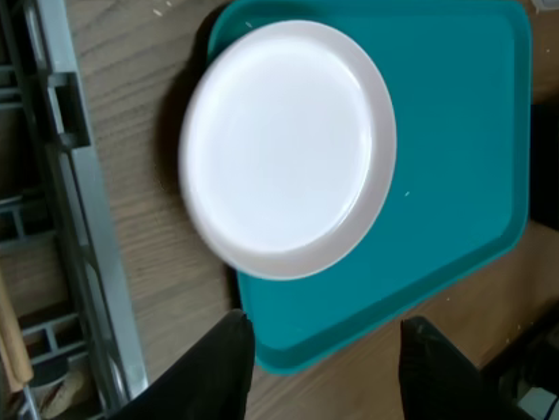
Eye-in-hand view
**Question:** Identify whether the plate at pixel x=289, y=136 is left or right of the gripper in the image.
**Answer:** Left.

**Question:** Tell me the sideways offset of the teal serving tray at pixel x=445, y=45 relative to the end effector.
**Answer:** Right 12.0 cm.

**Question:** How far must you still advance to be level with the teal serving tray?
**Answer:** 39.6 cm.

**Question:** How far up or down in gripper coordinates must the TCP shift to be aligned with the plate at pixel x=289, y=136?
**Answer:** Down 4.8 cm.

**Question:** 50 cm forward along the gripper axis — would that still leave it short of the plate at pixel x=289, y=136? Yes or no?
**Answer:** No.

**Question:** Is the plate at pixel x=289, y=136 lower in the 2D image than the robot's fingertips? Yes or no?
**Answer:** No.

